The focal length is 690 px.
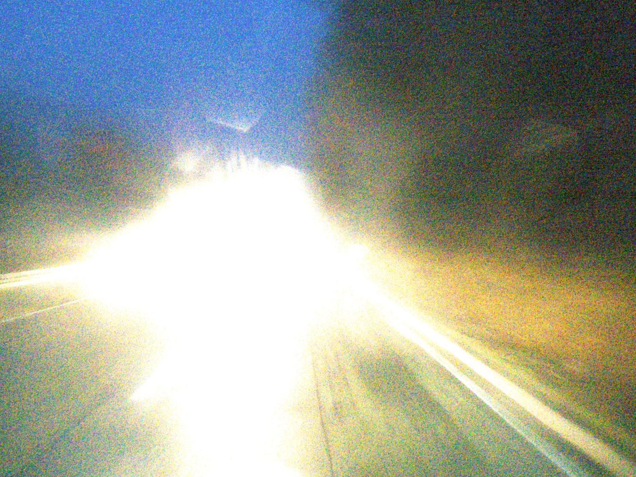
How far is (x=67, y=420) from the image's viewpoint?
19.6 feet

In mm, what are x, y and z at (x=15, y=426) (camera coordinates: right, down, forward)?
(-2561, 1520, 5821)

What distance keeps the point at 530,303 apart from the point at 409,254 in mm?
19136

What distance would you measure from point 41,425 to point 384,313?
9775mm

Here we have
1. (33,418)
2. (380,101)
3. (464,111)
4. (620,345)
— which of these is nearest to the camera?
(33,418)

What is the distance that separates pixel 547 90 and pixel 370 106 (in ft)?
38.5

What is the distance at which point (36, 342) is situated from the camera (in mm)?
10285

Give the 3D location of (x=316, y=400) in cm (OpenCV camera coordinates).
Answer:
(-1, 153, 686)

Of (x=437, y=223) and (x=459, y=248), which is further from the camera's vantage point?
(x=437, y=223)

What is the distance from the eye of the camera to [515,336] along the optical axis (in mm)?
10934

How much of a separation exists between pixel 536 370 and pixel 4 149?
58.0 metres

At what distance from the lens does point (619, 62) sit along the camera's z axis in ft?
45.5

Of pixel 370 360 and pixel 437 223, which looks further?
pixel 437 223

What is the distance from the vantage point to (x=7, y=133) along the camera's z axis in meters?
57.6

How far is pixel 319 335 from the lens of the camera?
12.0m

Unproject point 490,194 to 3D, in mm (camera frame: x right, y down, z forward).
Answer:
(5321, -1303, 21321)

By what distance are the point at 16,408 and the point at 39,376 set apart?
4.94 feet

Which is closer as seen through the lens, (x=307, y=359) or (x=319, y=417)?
(x=319, y=417)

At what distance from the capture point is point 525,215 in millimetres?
19263

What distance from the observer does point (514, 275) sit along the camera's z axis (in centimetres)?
1489

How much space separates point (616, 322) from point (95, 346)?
732 centimetres

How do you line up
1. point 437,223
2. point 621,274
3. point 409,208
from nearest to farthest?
point 621,274 → point 437,223 → point 409,208

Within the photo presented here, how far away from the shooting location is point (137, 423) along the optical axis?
6.10 meters
